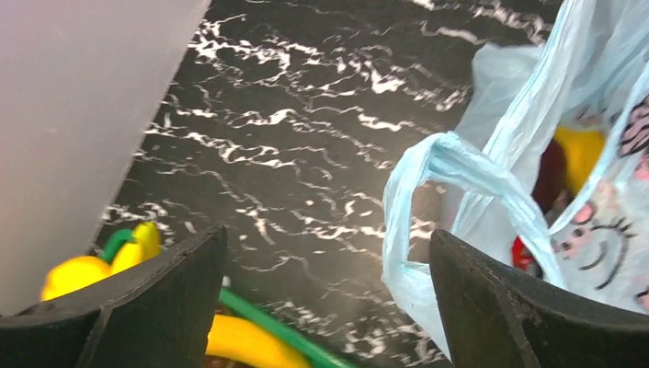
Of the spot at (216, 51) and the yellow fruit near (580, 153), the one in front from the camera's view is the yellow fruit near (580, 153).
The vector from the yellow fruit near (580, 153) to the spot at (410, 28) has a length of 254 mm.
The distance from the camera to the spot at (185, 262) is 108 mm.
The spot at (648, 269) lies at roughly 268 mm from the camera.
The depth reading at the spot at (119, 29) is 468 mm.
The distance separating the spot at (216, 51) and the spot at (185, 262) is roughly 512 mm.
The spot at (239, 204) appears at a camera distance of 492 mm.
